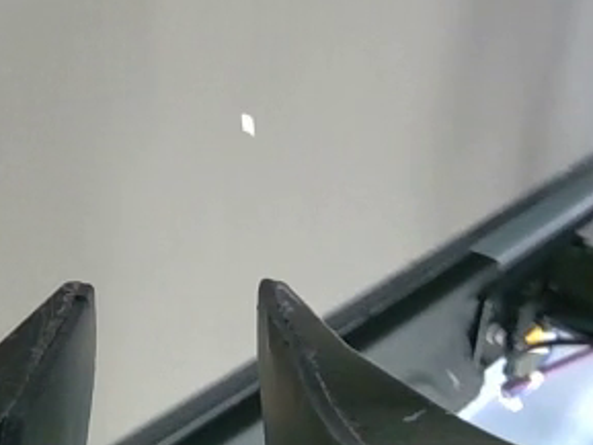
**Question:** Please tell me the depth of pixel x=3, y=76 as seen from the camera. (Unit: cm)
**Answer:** Its depth is about 21.2 cm.

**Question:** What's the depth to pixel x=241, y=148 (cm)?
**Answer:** The camera is 30.1 cm from pixel x=241, y=148.

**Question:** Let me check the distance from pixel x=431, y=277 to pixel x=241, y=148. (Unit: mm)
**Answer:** They're about 213 mm apart.

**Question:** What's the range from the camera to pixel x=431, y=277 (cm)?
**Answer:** 48.1 cm from the camera.

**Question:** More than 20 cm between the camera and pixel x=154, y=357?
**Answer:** Yep

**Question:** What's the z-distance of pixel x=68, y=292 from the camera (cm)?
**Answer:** 13.4 cm from the camera.

